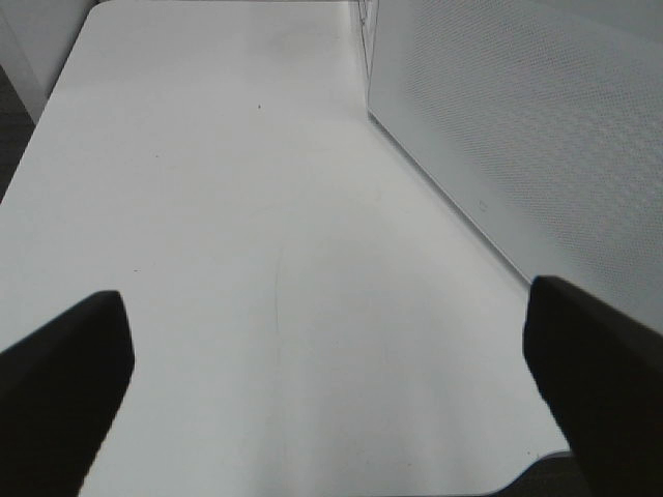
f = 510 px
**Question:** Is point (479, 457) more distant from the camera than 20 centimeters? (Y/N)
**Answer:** Y.

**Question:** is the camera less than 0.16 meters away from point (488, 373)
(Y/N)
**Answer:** N.

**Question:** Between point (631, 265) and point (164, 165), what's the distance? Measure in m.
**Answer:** Roughly 0.402 meters.

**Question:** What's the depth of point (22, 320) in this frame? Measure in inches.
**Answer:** Roughly 15.5 inches.

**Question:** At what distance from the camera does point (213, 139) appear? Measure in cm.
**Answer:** Roughly 52.7 centimeters.

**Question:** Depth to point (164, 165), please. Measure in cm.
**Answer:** Roughly 50.2 centimeters.

